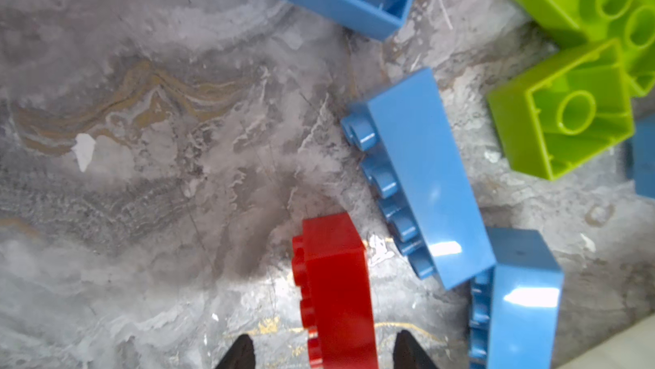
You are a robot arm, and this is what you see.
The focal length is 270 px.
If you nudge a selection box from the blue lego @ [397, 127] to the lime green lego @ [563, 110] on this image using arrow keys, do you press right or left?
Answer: right
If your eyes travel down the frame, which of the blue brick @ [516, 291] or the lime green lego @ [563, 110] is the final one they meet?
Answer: the blue brick
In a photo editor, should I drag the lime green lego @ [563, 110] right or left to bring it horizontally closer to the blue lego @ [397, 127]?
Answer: left
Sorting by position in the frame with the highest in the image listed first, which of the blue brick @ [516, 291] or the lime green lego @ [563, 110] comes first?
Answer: the lime green lego
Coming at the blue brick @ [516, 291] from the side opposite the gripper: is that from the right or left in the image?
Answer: right
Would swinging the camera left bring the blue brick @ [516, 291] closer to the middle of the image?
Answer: no
